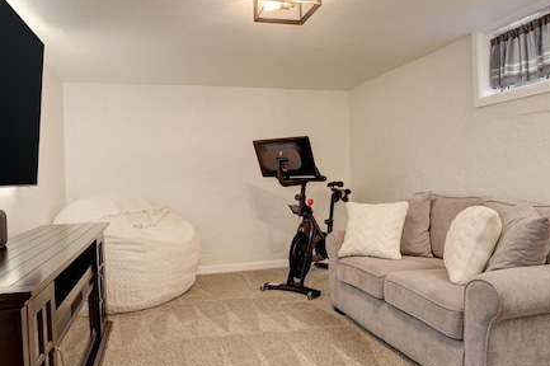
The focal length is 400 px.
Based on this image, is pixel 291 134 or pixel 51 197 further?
pixel 291 134

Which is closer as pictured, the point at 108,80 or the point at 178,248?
the point at 178,248

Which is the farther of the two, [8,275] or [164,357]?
[164,357]

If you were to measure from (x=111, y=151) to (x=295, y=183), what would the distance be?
2075mm

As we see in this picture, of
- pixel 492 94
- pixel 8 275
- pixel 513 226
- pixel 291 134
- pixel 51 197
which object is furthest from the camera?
pixel 291 134

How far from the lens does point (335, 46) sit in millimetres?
3386

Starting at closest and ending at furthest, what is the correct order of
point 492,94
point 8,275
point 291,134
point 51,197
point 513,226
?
point 8,275, point 513,226, point 492,94, point 51,197, point 291,134

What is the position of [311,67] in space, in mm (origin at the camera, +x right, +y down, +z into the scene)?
(365, -1153, 4044)

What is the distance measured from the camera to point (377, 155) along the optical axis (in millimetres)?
4622

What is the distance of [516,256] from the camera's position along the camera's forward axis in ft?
6.91

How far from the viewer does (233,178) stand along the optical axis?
4.78 meters

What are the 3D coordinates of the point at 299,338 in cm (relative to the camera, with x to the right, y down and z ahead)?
(16, 107, 276)

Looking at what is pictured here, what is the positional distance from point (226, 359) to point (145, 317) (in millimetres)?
1039

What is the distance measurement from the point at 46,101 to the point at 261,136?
2.31 metres

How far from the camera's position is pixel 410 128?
403 cm

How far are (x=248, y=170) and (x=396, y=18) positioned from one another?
2.54m

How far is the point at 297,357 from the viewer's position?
248 centimetres

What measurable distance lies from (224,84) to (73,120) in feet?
5.55

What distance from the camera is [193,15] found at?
261 cm

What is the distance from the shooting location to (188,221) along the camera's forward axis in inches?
178

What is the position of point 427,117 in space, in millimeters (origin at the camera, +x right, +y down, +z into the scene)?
(1412, -608, 3778)

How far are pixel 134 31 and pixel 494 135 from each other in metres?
2.76

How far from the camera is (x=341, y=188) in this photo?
15.7ft
